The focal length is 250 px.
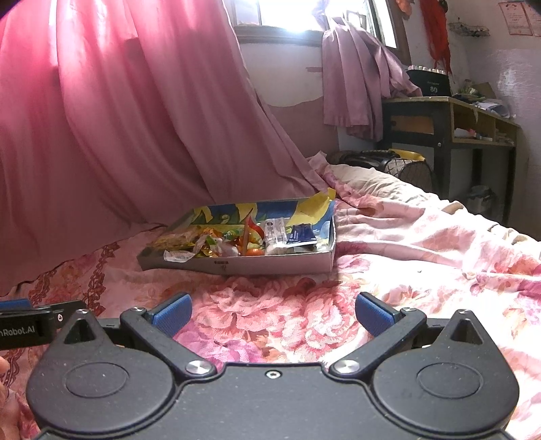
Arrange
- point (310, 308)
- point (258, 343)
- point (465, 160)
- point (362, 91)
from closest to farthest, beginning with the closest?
point (258, 343)
point (310, 308)
point (362, 91)
point (465, 160)

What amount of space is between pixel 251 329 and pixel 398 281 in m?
0.218

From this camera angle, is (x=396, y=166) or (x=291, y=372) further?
(x=396, y=166)

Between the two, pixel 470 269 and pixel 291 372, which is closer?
pixel 291 372

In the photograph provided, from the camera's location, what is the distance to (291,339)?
0.917 ft

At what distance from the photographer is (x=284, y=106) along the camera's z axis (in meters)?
0.812

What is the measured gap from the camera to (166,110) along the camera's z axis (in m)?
0.625

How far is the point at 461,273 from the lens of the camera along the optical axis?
0.301 m

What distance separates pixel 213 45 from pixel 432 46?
1259 mm

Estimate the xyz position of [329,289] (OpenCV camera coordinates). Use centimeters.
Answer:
(7.8, 8.0, 34.6)

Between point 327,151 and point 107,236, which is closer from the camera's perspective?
point 107,236

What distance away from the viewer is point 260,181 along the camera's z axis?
29.75 inches

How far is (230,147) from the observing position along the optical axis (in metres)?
0.733

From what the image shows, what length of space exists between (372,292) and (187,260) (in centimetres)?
27.0

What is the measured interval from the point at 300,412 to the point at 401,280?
1.128ft

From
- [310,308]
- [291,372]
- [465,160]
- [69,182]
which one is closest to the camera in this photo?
[291,372]

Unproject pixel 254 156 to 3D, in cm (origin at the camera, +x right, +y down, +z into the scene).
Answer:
(-5.8, -23.2, 74.3)

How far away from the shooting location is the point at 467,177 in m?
1.369

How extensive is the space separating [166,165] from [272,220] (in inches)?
15.24

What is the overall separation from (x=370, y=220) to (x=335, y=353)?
31.2cm

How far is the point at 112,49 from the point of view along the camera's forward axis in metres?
0.476

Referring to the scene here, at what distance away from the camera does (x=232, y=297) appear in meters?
0.356

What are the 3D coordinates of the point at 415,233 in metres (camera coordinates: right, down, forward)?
(0.260, 0.000, 0.413)
